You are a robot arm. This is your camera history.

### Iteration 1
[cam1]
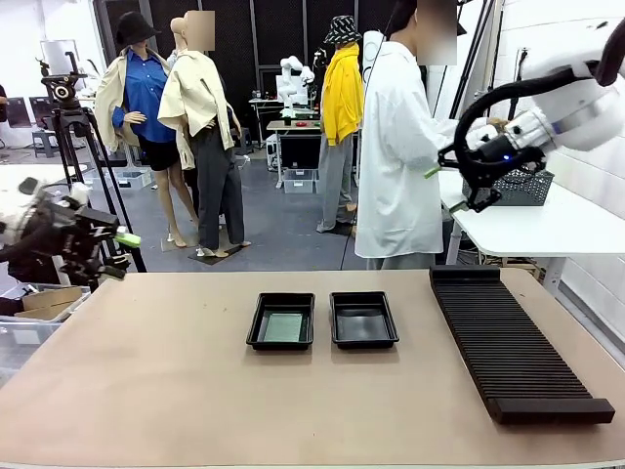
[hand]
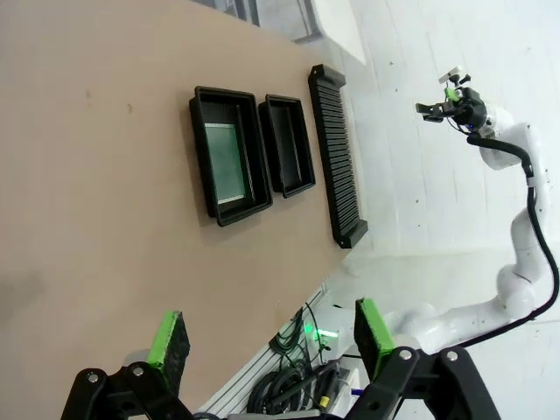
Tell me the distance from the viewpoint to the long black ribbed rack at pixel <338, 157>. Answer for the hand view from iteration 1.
82 centimetres

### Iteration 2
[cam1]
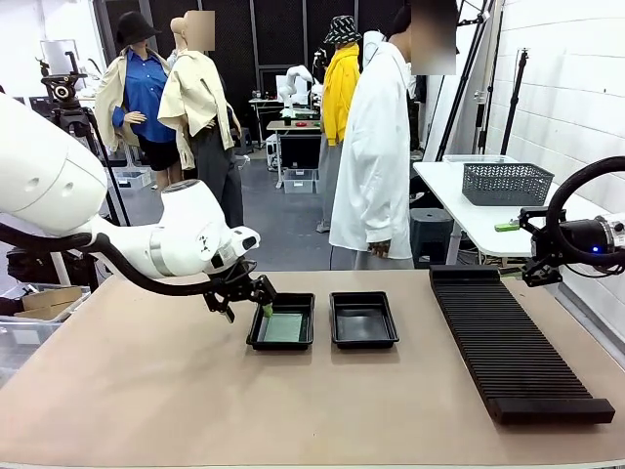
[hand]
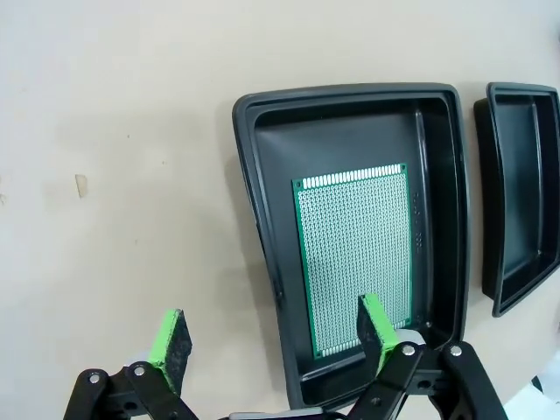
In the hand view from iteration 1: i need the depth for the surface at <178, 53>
39 centimetres
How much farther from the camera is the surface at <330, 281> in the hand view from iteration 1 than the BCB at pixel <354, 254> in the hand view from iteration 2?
199 centimetres
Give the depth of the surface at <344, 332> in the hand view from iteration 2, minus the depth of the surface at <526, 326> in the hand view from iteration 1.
-133 centimetres
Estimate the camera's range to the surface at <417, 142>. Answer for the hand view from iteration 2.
19 centimetres
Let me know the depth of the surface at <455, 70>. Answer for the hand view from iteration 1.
63 centimetres
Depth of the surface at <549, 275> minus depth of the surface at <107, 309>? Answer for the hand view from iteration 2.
8 centimetres
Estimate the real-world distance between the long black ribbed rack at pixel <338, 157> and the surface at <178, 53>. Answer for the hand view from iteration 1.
53 centimetres
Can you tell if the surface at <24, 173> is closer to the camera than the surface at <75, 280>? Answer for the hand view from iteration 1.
Yes
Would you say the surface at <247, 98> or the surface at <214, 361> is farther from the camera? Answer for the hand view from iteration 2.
The surface at <214, 361>
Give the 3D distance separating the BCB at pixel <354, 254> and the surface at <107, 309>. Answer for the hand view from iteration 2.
15 centimetres
